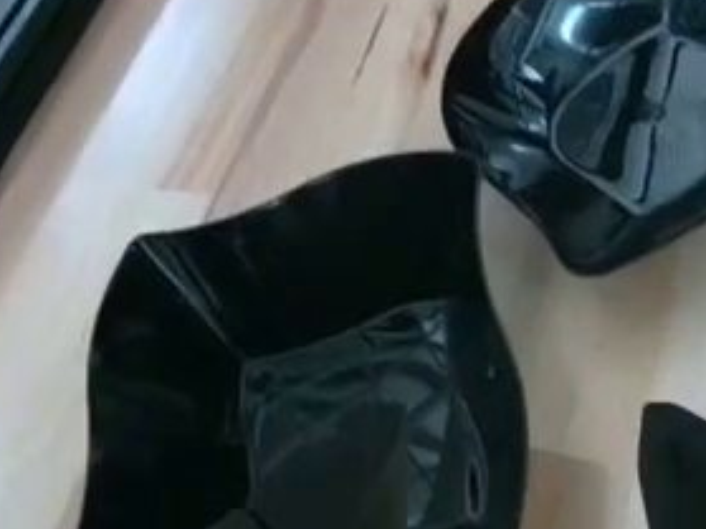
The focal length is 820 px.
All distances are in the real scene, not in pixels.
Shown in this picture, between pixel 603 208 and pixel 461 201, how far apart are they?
0.029m

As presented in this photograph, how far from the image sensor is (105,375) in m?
0.178

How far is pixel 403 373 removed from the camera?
0.178 meters

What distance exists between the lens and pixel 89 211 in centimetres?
26.1

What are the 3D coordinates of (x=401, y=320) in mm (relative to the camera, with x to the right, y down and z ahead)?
(11, 13, 183)

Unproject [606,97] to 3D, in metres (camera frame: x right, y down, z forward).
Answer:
(0.053, -0.035, 0.169)

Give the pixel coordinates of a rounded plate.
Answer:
[666,67]

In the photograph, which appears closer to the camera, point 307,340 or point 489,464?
point 489,464

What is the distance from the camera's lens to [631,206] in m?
0.158

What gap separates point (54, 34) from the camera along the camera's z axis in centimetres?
31.1

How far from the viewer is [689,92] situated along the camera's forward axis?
0.164m

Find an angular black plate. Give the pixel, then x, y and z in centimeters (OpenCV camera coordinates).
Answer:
(302,388), at (-1.1, 2.8, 18.8)

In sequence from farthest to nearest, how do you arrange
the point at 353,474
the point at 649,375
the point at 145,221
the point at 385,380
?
1. the point at 145,221
2. the point at 385,380
3. the point at 649,375
4. the point at 353,474

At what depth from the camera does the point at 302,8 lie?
27.1cm

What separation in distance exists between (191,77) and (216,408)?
0.422 feet

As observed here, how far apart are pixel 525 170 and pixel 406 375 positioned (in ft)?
0.166

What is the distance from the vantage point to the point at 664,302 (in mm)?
164

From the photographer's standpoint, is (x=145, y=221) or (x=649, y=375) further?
(x=145, y=221)

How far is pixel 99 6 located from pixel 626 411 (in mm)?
255
